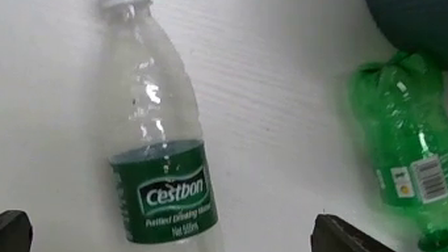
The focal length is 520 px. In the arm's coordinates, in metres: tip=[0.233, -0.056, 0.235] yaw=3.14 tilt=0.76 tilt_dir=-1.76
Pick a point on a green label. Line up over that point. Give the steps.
Green label: at (163, 181)
Spot straight below the gripper: (127, 144)
Offset right in the image ≈ 0.019 m
Offset up in the image ≈ -0.018 m
Image right, in the arm's axes = (cos(yaw), sin(yaw)) = (cos(3.14), sin(3.14)) = (-1.000, 0.002)
Image up, in the arm's axes = (-sin(yaw), cos(yaw)) = (-0.002, -1.000)
Move = offset right × image right + offset up × image up = 0.019 × (-1.000, 0.002) + (-0.018) × (-0.002, -1.000) = (-0.019, 0.018) m
Target = tip + move = (0.233, -0.056) + (-0.019, 0.018) = (0.214, -0.038) m
Length of the move = √((-0.019)² + 0.018²) = 0.026 m
Lined up to begin with (within 0.02 m)? 0.026 ≥ 0.02, so no
